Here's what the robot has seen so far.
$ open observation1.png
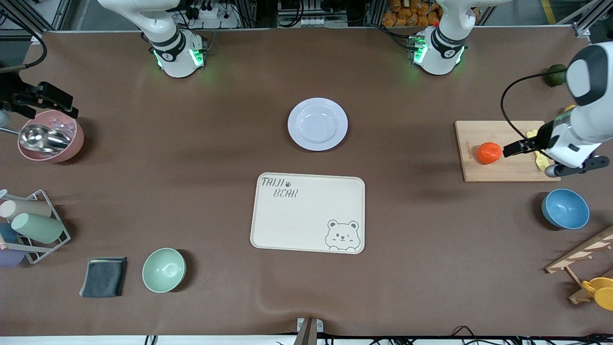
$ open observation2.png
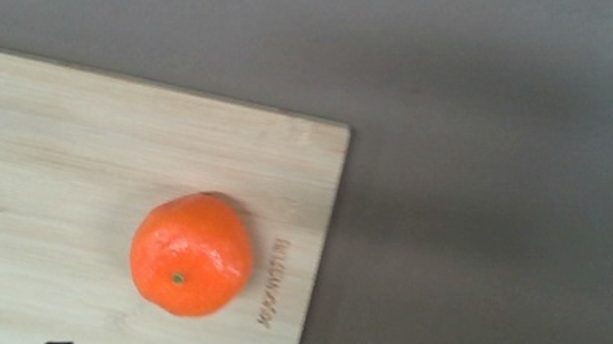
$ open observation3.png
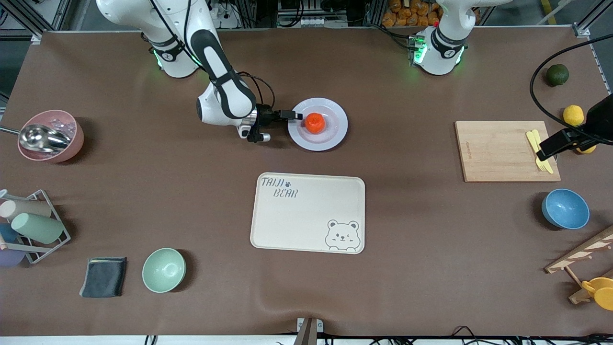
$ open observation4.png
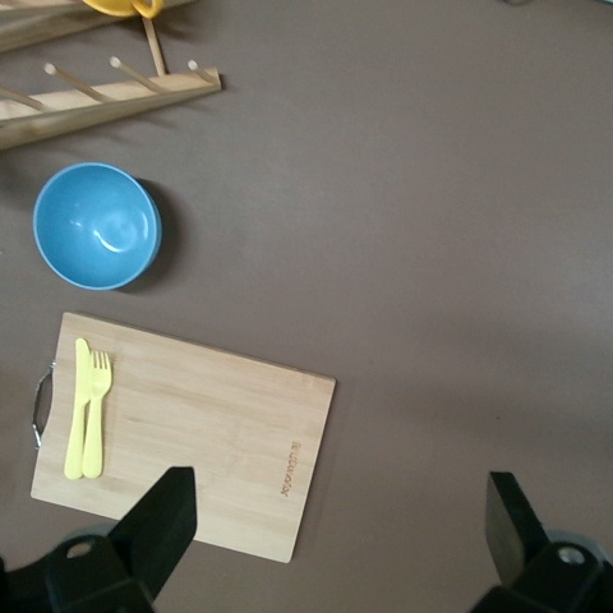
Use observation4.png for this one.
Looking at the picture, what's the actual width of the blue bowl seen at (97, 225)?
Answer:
About 13.1cm
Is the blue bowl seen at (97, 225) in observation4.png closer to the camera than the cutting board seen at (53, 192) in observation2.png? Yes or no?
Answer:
No
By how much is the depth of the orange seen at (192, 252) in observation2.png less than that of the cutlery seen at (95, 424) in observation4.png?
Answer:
22.9cm
